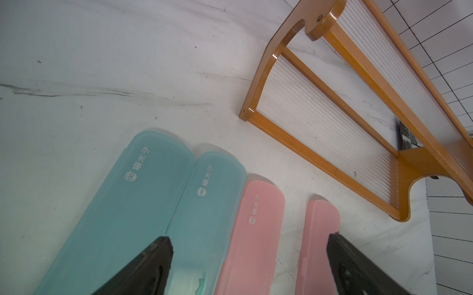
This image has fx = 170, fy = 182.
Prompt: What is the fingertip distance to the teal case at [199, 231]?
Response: 12.3 cm

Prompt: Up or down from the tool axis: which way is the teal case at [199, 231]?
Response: down

